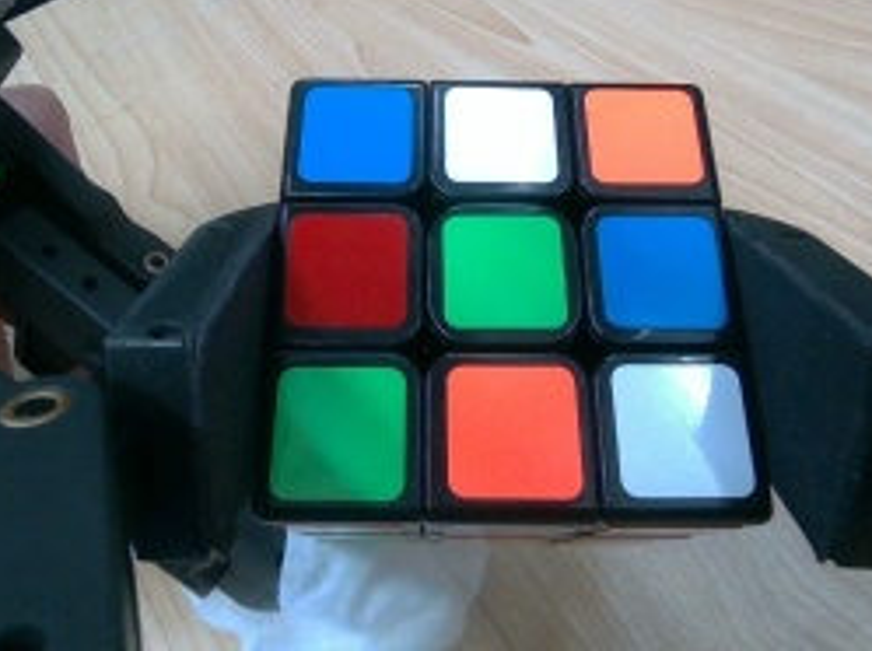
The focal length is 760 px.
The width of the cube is 4.8 centimeters.
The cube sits 8.1 centimeters from the camera.
